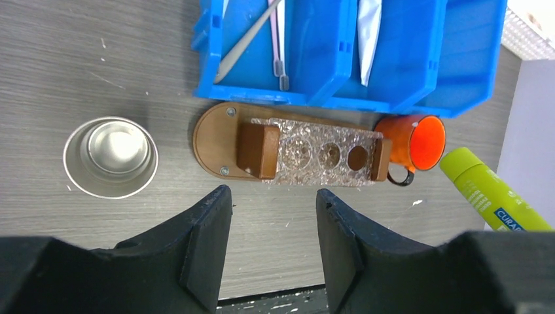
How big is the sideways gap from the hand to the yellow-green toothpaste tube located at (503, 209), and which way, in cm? Right 17.2 cm
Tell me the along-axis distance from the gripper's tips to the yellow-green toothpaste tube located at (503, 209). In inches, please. 0.9 in
